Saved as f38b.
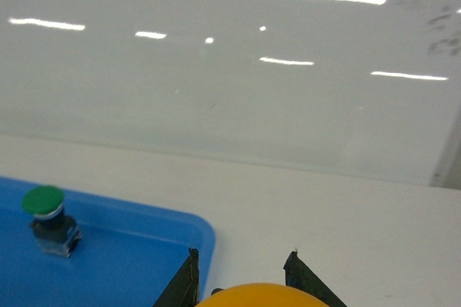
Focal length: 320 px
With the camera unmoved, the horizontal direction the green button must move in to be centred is right.
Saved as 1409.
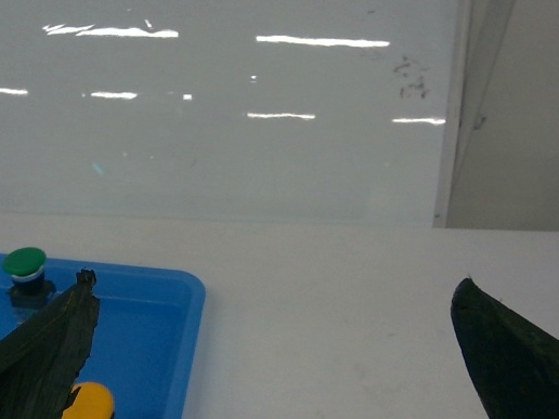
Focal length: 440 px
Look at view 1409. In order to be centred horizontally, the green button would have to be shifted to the right.
